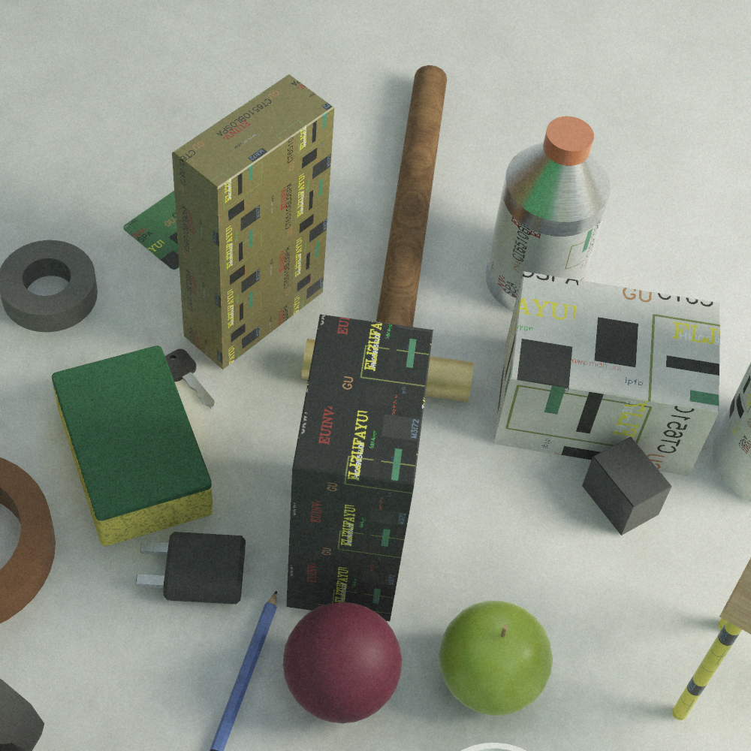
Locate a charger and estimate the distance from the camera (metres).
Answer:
(198, 568), 0.868 metres

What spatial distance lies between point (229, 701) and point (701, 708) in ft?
0.902

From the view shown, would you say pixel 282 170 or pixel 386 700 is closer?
pixel 386 700

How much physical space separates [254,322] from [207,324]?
35mm

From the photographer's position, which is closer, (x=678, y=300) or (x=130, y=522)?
(x=130, y=522)

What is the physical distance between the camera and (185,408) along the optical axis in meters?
0.952

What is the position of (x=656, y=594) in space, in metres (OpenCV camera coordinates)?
(0.172, 0.134, 0.899)

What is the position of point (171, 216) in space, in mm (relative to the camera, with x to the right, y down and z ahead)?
(-145, -113, 1042)

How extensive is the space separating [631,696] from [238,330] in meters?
0.336

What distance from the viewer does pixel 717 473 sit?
3.123 ft

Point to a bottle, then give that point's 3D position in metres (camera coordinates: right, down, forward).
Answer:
(548,210), at (0.110, -0.104, 0.930)

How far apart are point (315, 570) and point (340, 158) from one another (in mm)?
371

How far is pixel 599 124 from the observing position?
44.29 inches

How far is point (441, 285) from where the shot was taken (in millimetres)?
1025

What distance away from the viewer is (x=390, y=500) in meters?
0.759

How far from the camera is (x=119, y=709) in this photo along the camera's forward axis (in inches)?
32.84

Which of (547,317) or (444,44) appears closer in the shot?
(547,317)

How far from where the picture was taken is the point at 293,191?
893 mm

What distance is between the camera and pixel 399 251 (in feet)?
3.304
